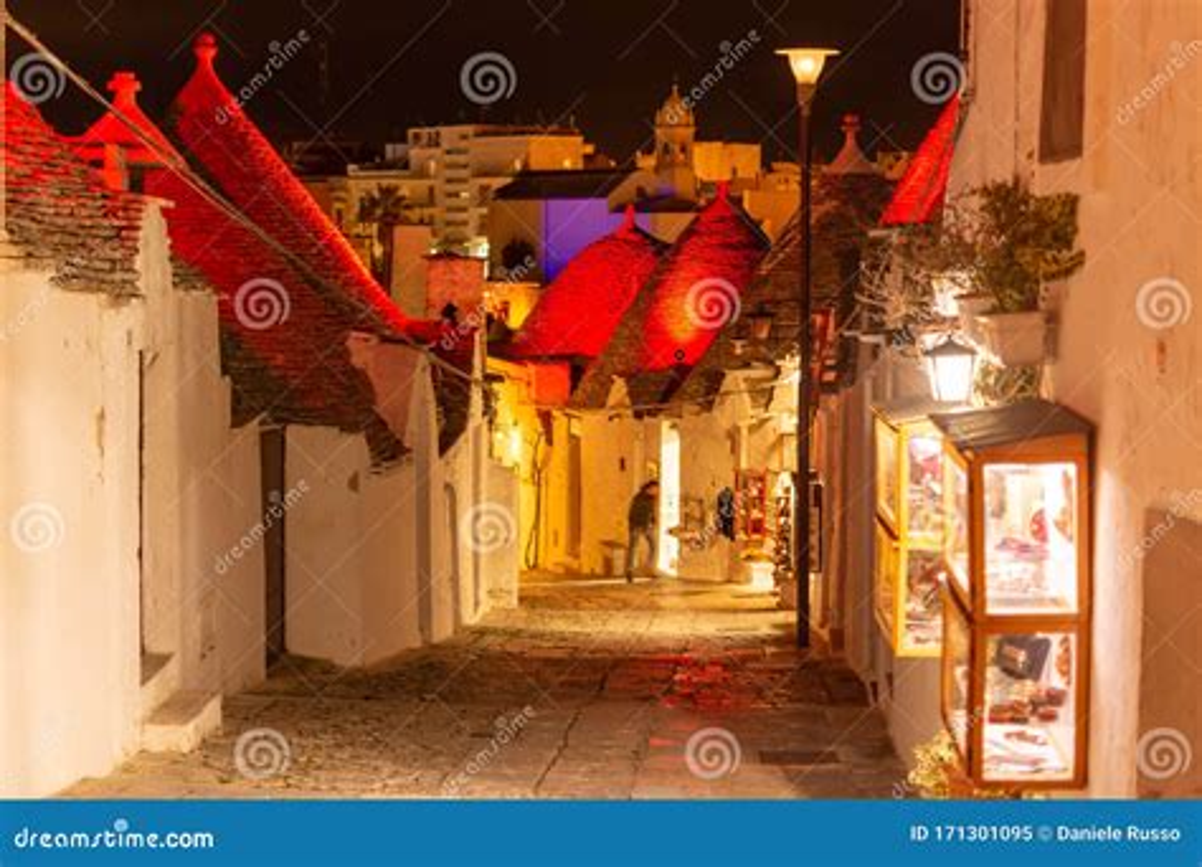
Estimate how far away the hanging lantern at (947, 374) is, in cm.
1207.0
